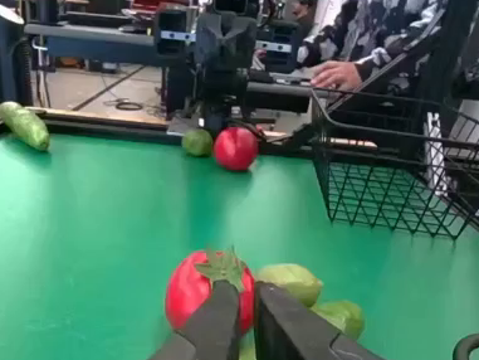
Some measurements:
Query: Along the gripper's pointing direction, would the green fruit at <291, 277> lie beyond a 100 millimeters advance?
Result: yes
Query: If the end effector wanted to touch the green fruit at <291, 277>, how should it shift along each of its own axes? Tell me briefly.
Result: Move 53 millimeters right, 91 millimeters down and 190 millimeters forward.
